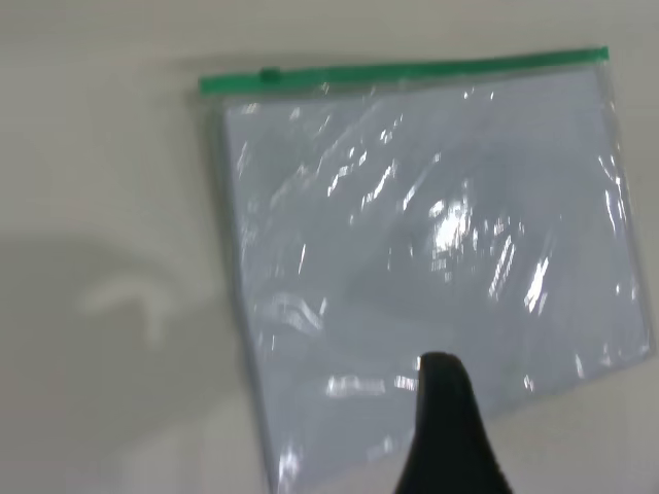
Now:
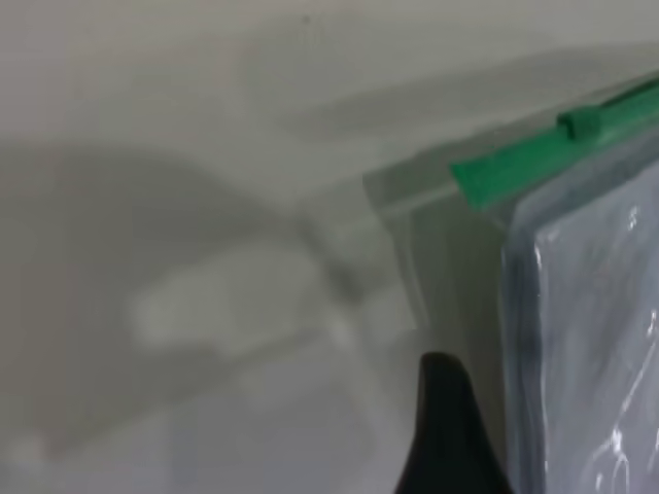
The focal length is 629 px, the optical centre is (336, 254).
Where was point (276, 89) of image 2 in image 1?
[152, 70]
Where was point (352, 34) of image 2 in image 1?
[195, 50]
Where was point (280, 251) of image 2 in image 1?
[144, 140]
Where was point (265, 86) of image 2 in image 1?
[146, 68]
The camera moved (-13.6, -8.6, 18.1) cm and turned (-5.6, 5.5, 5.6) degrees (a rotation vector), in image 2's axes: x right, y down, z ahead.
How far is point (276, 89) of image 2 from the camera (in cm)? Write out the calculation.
Same point in image 1: (152, 70)
Lens distortion: small
Corrected for the turn = (152, 70) rotated by (5.6, -5.5, -5.6) degrees = (55, 17)
Parallax in x = 55 - 276 = -221 px
Pixels from centre = 55 - 336 = -281 px
Depth = (focal length · move right - pixels from centre · move ahead) / parallax = (629 · (-13.6) - (-281) · 18.1) / (-221) = (-8554.4 - (-5086.1)) / (-221) = -3468.3 / (-221) = 15.7 cm
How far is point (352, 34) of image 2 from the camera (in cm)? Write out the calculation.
Same point in image 1: (195, 50)
Lens distortion: small
Corrected for the turn = (195, 50) rotated by (5.6, -5.5, -5.6) degrees = (99, -8)
Parallax in x = 99 - 352 = -253 px
Pixels from centre = 99 - 336 = -237 px
Depth = (focal length · move right - pixels from centre · move ahead) / parallax = (629 · (-13.6) - (-237) · 18.1) / (-253) = (-8554.4 - (-4289.7)) / (-253) = -4264.7 / (-253) = 16.9 cm
